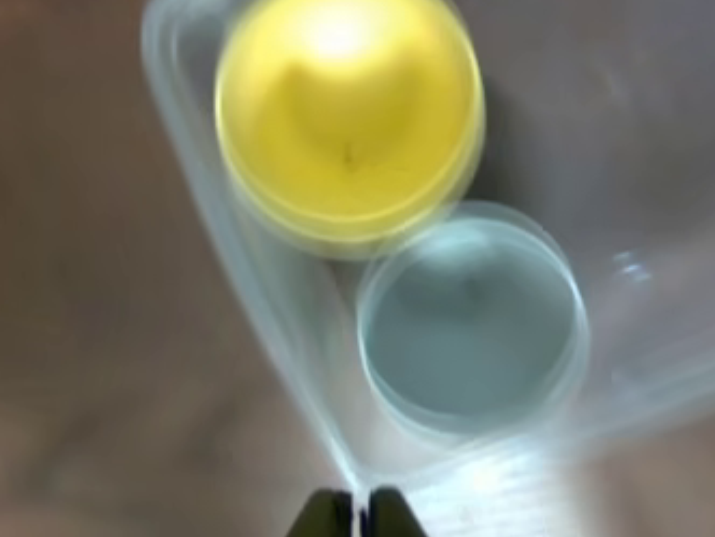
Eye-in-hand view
Q1. How far off is pixel [395, 512] from whoever took this picture in millimetres? A rough figure will do. Don't use digits.
A1. eighty-three millimetres

Q2. Depth estimate for pixel [26, 270], please. Measure in millimetres. A rough figure will do. Don't use digits.
A2. three hundred thirty millimetres

Q3. Please tell me whether pixel [405, 492] or pixel [33, 54] is farther from the camera.
A3. pixel [405, 492]

Q4. If I'm looking through this camera, how far away is pixel [278, 503] in millimetres? A rough figure will do. Don't use digits.
A4. three hundred fifty-nine millimetres

Q5. Report the point-to-point distance between pixel [405, 492] and pixel [268, 249]. Measure in millimetres. A rough figure will do. Don't use digits.
A5. one hundred forty-four millimetres

